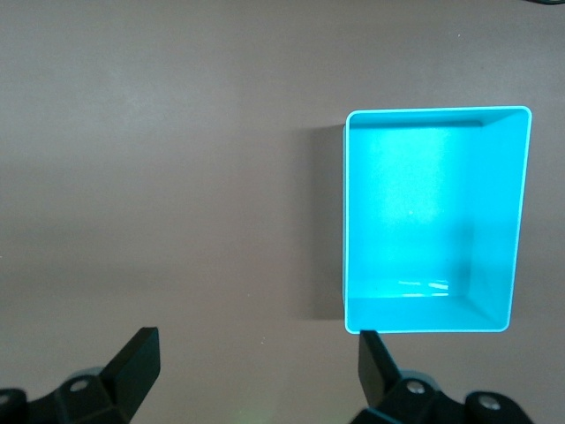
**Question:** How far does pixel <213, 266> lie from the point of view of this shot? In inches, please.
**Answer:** 23 inches

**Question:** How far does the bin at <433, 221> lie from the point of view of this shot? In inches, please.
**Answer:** 22 inches

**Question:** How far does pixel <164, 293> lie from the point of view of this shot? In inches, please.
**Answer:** 24 inches

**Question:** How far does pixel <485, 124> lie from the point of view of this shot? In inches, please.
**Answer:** 21 inches

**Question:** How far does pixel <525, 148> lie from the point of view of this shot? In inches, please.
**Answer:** 17 inches

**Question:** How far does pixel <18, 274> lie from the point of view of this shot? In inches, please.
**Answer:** 24 inches

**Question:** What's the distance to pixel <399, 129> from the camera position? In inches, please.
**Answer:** 21 inches

